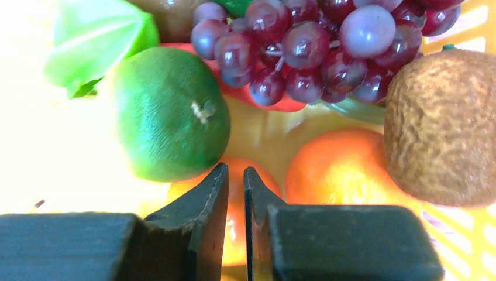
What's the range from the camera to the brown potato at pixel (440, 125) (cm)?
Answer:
9.1
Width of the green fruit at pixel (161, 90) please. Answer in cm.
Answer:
5.4
